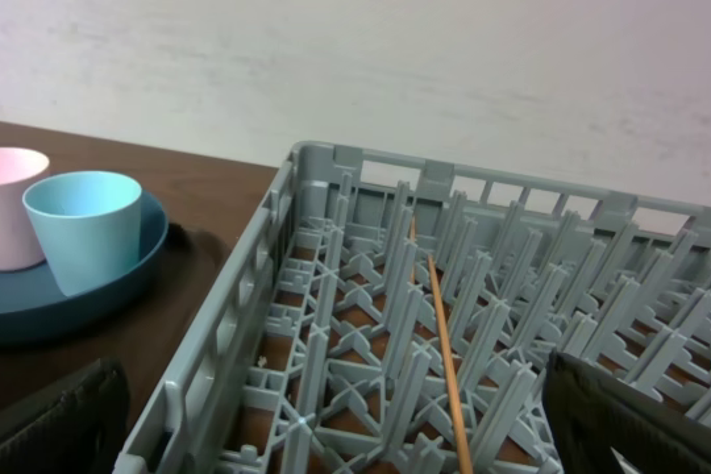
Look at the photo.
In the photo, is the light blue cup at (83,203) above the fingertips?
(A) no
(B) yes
B
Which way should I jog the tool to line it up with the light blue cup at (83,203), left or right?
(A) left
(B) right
A
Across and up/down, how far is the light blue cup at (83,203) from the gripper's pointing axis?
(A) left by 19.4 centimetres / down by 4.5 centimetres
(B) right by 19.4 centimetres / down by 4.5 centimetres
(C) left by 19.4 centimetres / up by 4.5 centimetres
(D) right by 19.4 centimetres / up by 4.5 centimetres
A
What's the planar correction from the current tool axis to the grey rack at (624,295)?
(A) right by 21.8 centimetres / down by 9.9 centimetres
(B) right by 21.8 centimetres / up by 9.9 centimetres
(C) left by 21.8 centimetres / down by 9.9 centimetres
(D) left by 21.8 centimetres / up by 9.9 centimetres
A
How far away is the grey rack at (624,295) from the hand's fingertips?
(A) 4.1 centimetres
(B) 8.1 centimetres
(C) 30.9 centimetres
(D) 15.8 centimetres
C
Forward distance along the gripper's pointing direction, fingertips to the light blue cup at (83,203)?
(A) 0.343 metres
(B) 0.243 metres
B
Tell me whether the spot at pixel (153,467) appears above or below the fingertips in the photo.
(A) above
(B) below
B
